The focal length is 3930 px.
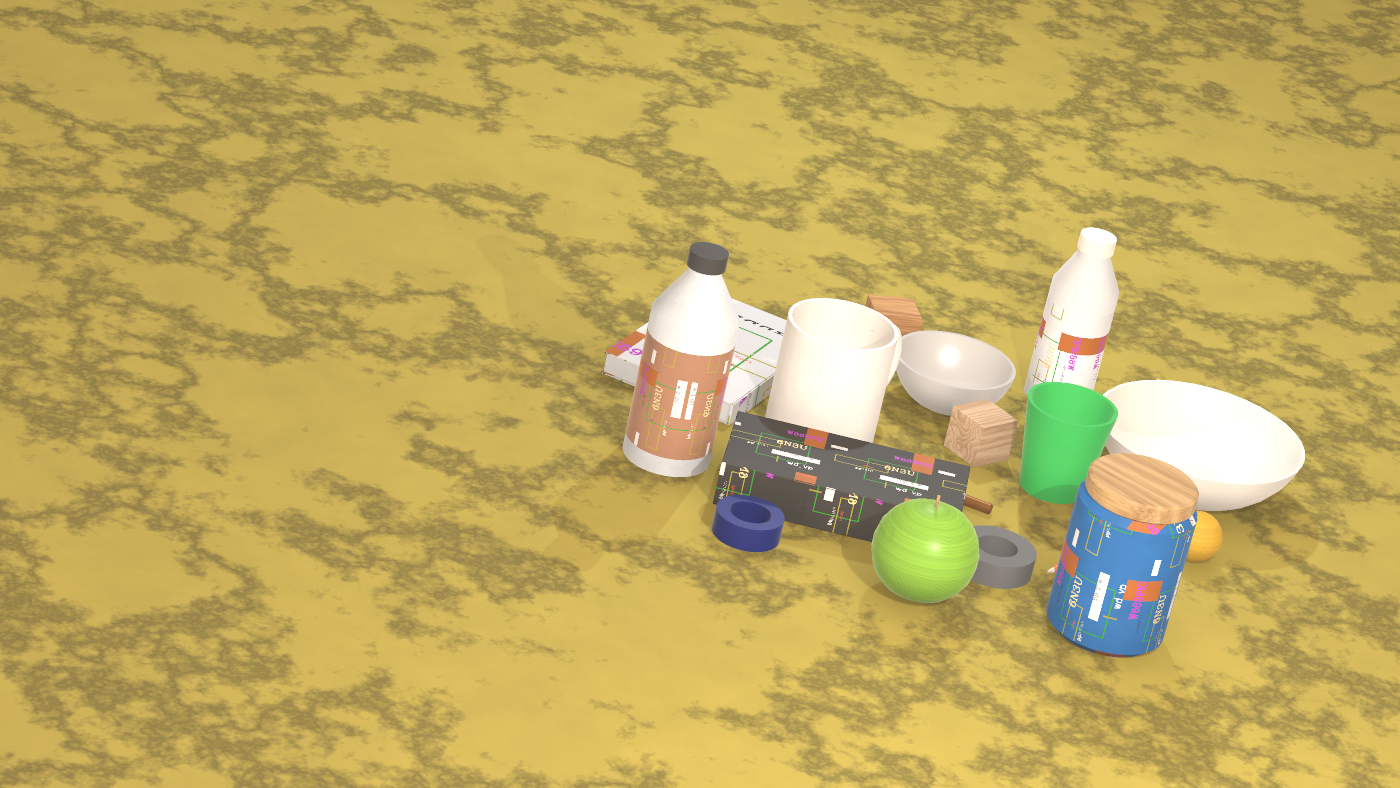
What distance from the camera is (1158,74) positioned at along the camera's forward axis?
13.019 ft

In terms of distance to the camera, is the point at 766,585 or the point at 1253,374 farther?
the point at 1253,374

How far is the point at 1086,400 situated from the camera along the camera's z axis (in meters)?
3.109

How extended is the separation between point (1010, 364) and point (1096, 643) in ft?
1.272

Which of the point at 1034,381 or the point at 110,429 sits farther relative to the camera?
the point at 1034,381

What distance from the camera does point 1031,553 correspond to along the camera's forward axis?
296.8 cm

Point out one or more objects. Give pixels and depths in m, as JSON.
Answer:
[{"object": "bowl", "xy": [1207, 440], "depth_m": 3.206}, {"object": "mug", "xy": [834, 367], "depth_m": 3.043}]

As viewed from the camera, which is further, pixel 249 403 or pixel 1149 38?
pixel 1149 38

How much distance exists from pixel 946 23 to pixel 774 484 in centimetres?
112.5

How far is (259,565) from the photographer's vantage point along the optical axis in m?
2.773

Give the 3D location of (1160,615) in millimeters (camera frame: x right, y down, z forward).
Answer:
(338, 163, 2882)

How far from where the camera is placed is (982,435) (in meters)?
3.104

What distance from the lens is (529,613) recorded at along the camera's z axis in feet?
9.138

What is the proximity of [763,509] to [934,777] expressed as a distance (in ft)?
1.093

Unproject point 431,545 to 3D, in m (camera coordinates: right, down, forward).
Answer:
(-0.194, 0.110, 2.844)

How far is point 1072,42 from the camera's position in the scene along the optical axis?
4.002m

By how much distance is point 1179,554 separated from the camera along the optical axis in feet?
9.385

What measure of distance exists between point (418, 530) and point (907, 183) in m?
0.887
